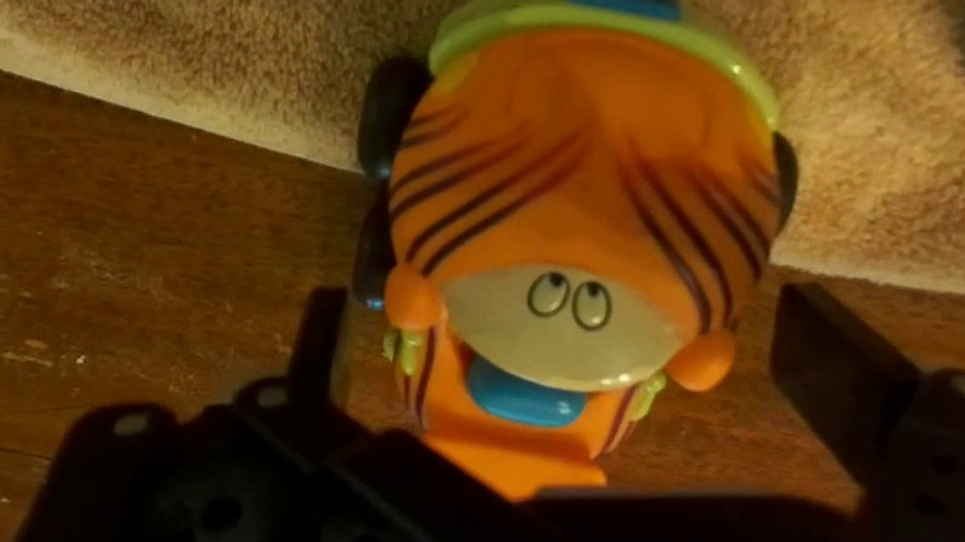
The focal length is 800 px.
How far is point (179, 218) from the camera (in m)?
0.238
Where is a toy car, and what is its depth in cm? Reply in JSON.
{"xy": [577, 156], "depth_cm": 14.5}
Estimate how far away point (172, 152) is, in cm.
22.5
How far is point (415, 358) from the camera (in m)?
0.175
